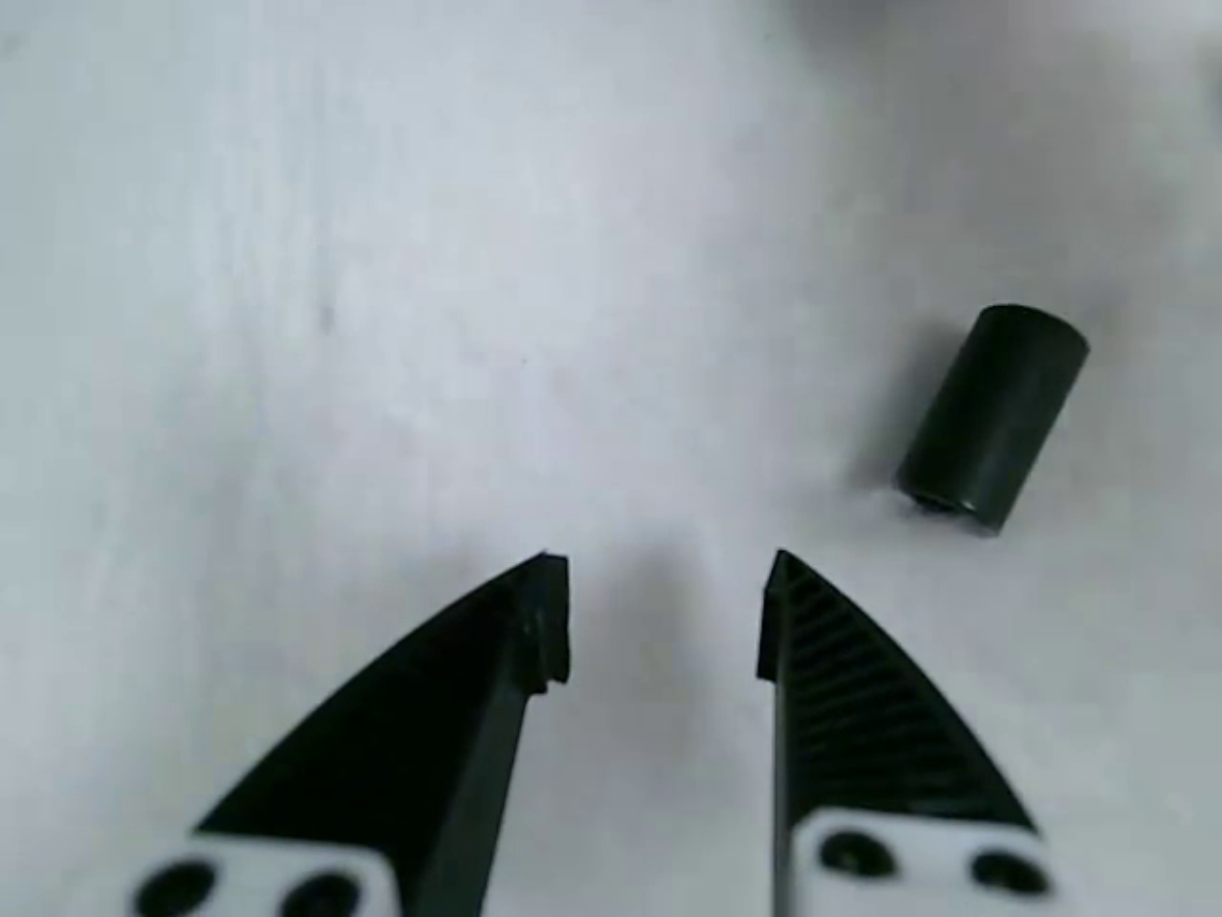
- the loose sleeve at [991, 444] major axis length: 1.4 in.
